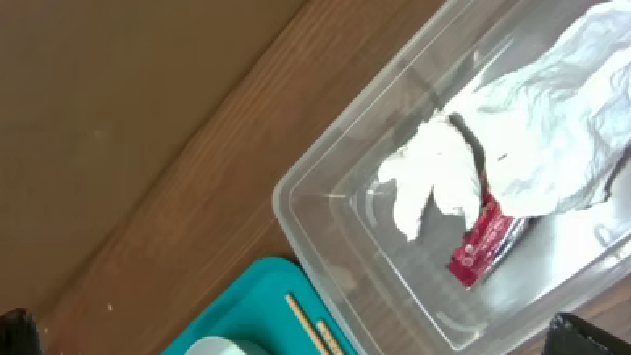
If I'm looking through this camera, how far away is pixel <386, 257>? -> 0.473 meters
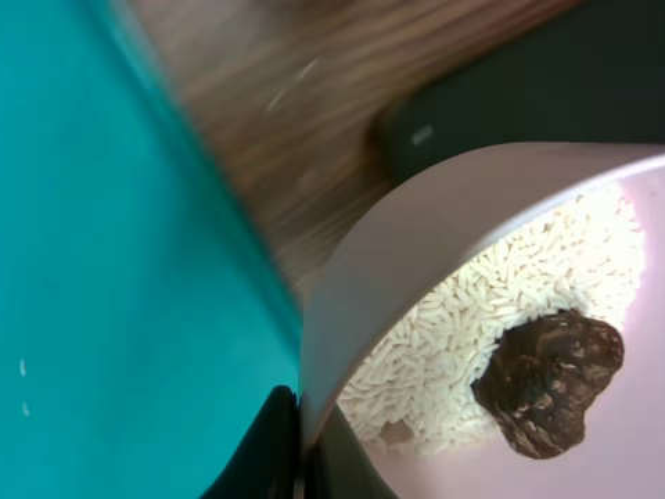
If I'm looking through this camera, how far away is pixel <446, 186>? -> 0.093 meters
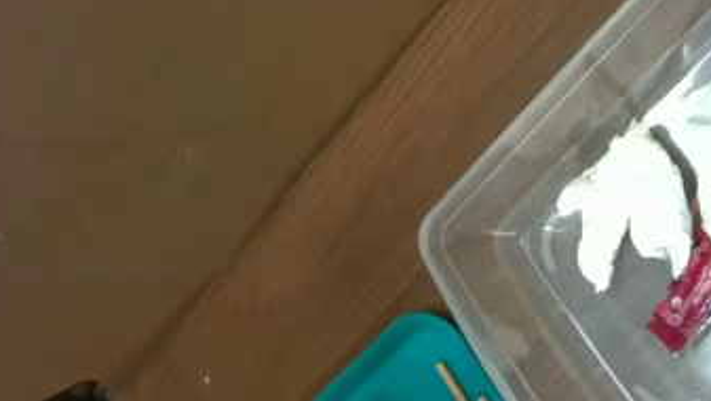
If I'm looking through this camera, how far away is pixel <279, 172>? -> 0.642 meters
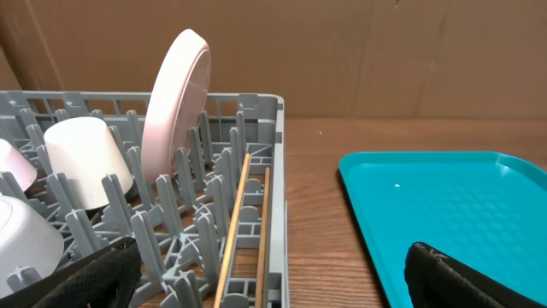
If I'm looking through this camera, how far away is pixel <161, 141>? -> 0.261 meters
